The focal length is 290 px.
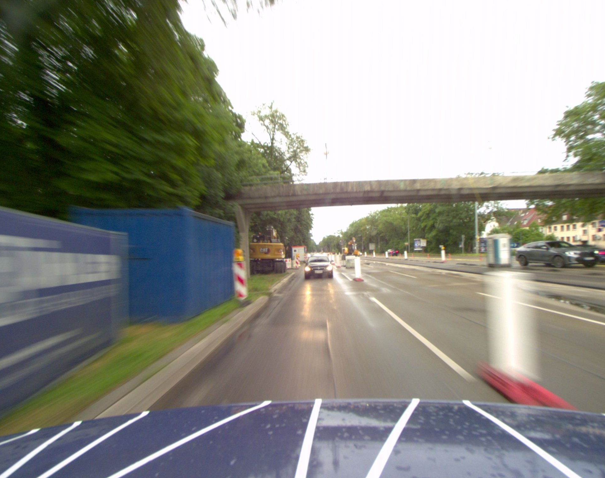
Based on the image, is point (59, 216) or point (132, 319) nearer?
point (132, 319)

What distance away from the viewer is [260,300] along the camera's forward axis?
384 inches

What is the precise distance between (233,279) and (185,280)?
7.59 feet

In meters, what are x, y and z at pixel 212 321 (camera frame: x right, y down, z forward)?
(-1.95, 1.82, 6.35)

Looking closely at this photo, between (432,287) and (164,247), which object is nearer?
(164,247)

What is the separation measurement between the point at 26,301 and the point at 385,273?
61.1 ft

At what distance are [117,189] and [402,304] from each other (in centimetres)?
968

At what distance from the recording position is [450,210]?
179 feet

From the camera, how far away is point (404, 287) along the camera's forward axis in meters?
12.2

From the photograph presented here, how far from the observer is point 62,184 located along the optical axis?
9368 mm

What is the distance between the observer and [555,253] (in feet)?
54.8

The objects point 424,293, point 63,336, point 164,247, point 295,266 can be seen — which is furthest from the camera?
point 295,266

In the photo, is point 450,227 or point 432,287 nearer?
point 432,287

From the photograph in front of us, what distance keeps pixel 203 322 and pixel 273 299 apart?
14.5 ft

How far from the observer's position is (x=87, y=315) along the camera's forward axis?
404cm

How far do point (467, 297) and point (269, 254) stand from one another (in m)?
15.4

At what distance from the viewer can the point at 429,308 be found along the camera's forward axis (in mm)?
7651

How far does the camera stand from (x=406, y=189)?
1703cm

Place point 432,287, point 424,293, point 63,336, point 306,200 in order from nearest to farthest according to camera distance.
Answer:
point 63,336, point 424,293, point 432,287, point 306,200

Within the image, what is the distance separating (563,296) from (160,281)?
11.3 metres

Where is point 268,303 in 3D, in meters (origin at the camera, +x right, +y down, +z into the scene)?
(-1.12, 2.21, 9.79)

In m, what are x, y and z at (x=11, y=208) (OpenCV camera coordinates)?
(-7.40, -0.75, 7.90)

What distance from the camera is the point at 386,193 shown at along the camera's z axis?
17158mm
